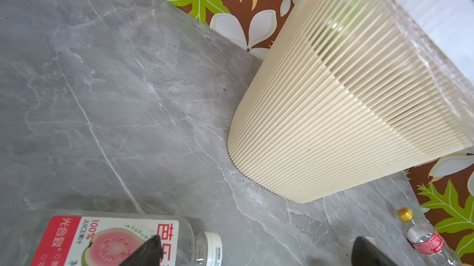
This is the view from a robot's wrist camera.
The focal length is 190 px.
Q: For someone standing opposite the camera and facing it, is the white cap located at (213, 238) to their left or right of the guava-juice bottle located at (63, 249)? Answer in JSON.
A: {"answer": "left"}
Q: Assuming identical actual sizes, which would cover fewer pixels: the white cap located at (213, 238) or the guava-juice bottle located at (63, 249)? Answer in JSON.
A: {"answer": "the white cap"}
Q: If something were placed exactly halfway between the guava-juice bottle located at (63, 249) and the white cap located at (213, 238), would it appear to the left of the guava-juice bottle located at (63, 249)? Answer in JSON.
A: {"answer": "no"}
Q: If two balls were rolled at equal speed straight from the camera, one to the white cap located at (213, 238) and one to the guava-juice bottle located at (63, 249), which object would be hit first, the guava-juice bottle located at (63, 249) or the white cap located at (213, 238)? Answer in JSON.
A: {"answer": "the guava-juice bottle"}
